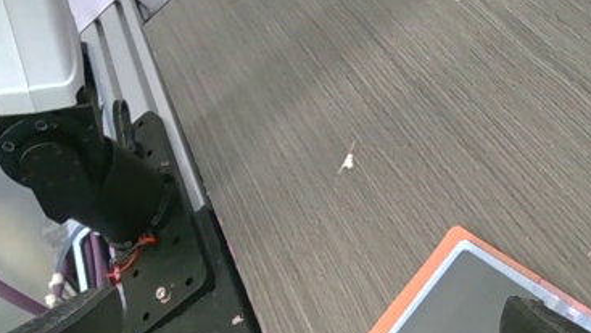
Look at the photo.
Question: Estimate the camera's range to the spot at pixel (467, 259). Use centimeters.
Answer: 34.6 centimeters.

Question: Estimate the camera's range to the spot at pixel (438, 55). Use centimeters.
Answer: 44.3 centimeters.

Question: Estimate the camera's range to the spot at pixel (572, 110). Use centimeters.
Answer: 36.6 centimeters.

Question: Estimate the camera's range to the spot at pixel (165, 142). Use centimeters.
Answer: 56.1 centimeters.

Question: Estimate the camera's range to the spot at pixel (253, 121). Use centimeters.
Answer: 51.9 centimeters.

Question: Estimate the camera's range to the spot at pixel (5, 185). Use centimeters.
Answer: 69.4 centimeters.

